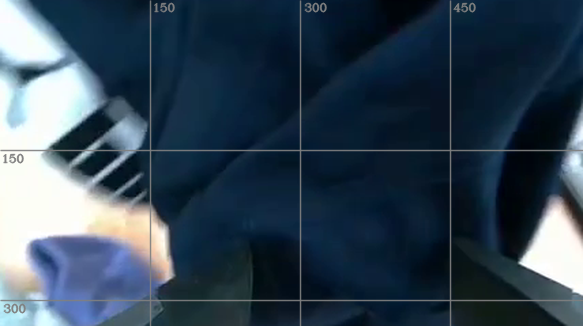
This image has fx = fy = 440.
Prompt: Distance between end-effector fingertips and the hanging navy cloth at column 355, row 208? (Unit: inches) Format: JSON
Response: {"estimate_in": 0.7}

